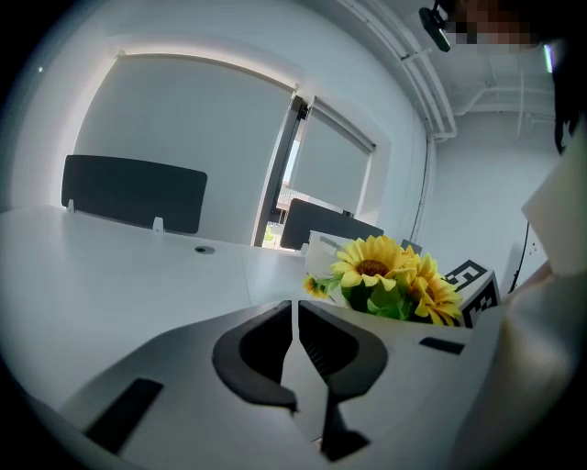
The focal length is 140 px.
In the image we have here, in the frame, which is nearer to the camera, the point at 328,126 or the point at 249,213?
the point at 249,213

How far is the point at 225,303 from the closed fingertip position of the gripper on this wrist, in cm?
18.5

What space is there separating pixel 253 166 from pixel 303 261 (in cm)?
52.4

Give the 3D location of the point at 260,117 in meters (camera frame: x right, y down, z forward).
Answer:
(-0.167, -0.617, 0.593)

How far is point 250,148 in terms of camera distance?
0.62 m

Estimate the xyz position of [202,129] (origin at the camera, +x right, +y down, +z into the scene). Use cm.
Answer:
(-42.9, -49.5, 49.6)

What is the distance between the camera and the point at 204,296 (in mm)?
217

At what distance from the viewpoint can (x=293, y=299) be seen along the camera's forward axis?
29.3 centimetres

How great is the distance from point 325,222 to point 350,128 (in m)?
0.83

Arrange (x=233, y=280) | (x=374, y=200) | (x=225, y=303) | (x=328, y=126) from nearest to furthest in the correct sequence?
(x=225, y=303) < (x=233, y=280) < (x=328, y=126) < (x=374, y=200)

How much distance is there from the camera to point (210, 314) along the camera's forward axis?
0.18 m

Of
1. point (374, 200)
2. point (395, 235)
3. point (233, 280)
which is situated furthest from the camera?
point (395, 235)

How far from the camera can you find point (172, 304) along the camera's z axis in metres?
0.17

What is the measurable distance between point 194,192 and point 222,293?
0.39 m

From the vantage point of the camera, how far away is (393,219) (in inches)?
44.13

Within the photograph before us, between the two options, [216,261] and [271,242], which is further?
[271,242]

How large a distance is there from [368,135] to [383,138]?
13.0 cm

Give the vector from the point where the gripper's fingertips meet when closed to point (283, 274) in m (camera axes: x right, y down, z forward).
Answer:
(-0.035, 0.067, 0.299)

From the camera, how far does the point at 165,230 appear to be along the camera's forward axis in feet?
1.36

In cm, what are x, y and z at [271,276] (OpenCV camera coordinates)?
(-6.0, 11.8, 37.2)

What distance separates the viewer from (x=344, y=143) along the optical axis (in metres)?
0.90

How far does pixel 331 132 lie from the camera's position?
83.5cm

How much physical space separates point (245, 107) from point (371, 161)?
1062 mm

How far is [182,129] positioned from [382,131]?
1.29 meters

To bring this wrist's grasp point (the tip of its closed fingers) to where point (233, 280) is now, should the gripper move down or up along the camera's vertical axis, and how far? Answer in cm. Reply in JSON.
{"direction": "down", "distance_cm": 5.5}

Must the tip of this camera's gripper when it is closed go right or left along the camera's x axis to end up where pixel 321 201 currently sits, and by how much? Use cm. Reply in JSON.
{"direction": "right", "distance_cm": 20.3}

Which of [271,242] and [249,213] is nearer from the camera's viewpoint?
[249,213]
